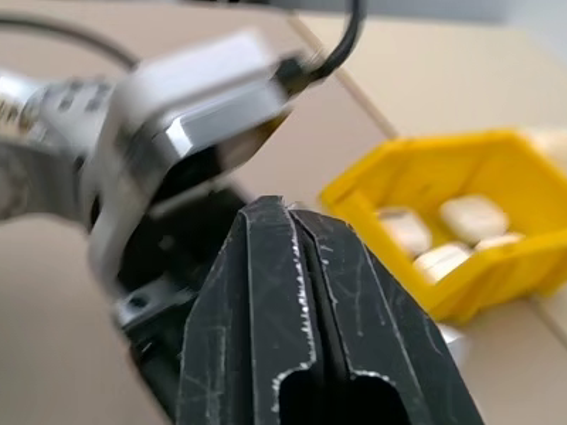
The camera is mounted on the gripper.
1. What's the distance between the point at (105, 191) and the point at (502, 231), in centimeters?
34.8
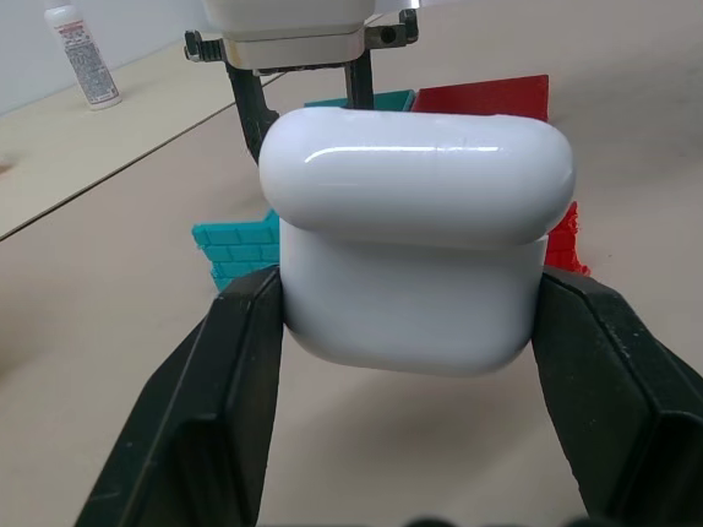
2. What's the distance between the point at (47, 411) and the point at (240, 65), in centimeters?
13.4
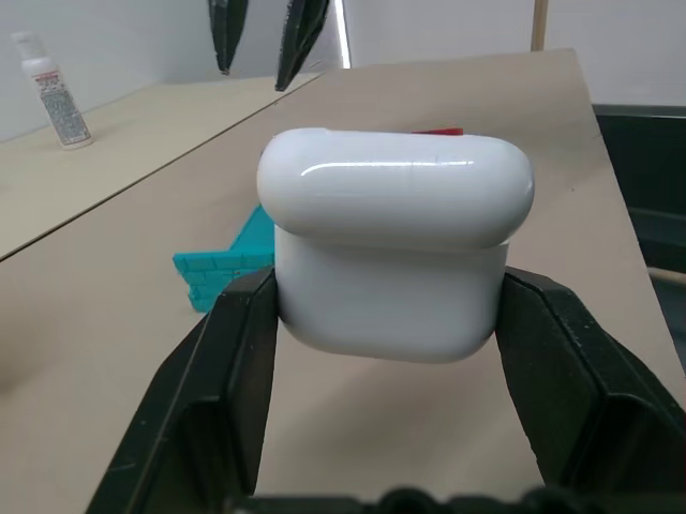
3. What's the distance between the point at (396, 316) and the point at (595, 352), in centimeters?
3.6
